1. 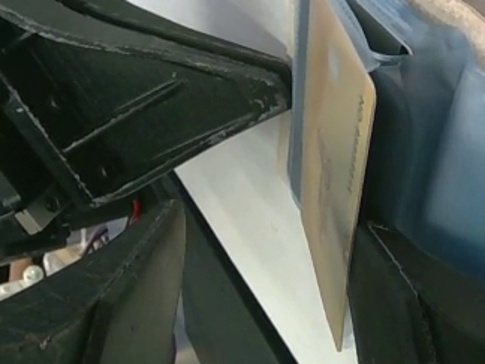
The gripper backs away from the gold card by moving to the left.
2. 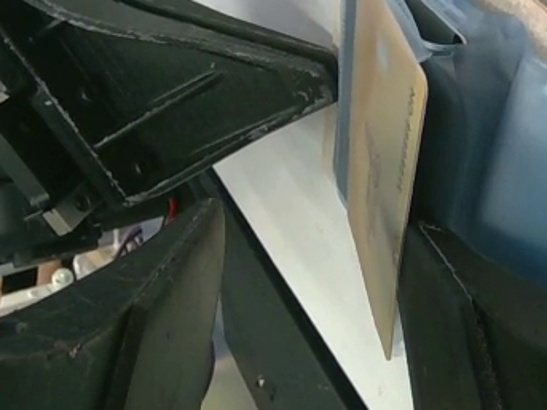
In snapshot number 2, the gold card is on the right.
